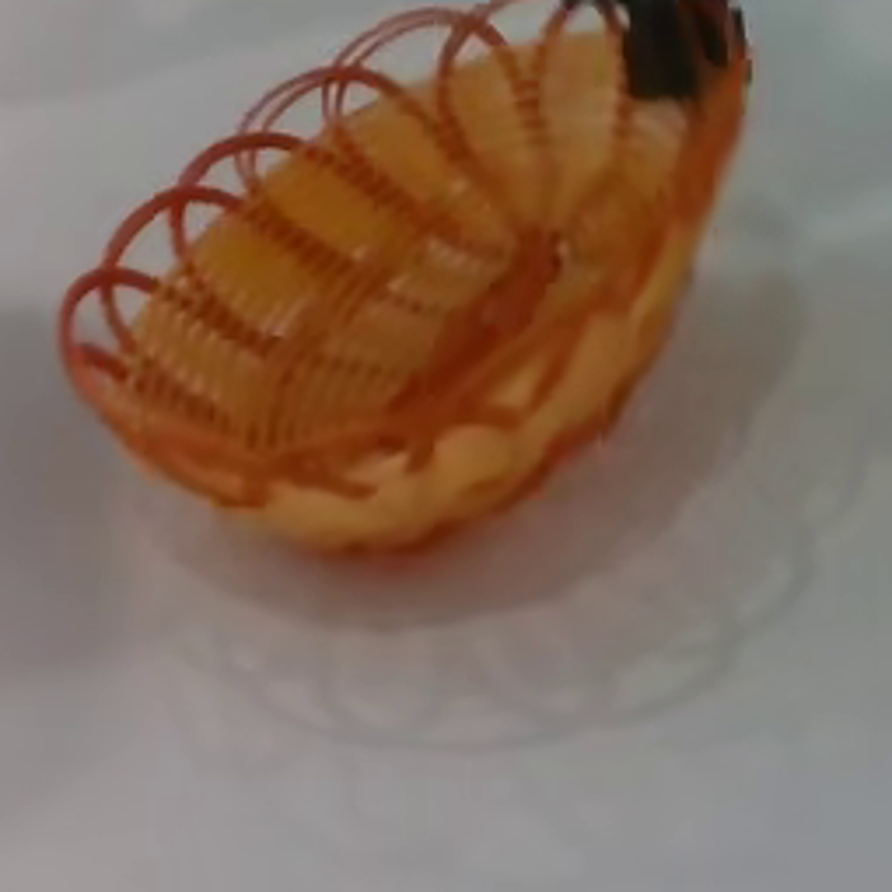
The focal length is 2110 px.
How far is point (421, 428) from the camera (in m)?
0.368
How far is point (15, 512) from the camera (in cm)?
41.2
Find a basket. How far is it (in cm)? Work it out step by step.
Position in the image: (418, 281)
Edges: (183, 481), (726, 12)
Apparent span = sqrt((726 - 183)^2 + (481 - 12)^2) = 718 px
Real span: about 14.3 cm
Distance = focal length * real span / apparent span = 2110 * 14.3 / 718 = 42.0 cm
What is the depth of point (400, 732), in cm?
35.5
